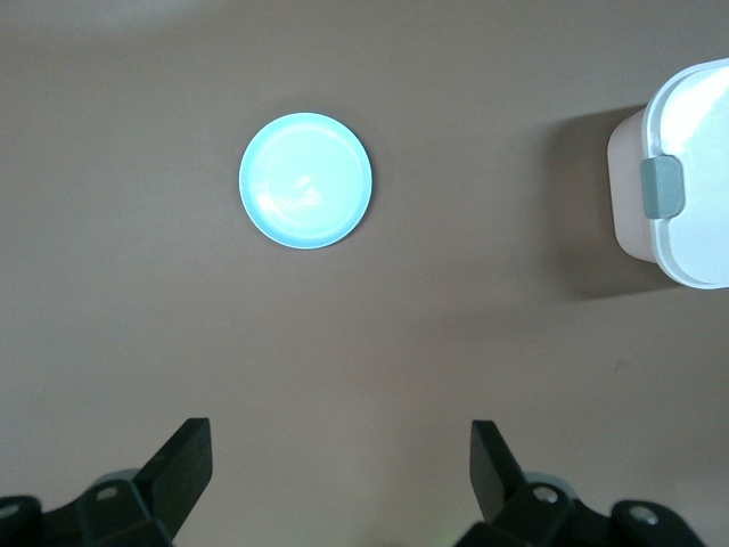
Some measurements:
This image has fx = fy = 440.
Query: Would a 0.1 m slot accommodate the plate widthwise?
[a] Yes
[b] No
Result: [b]
Query: How much distance separates the camera from the plate?
[a] 0.62 m
[b] 0.35 m
Result: [a]
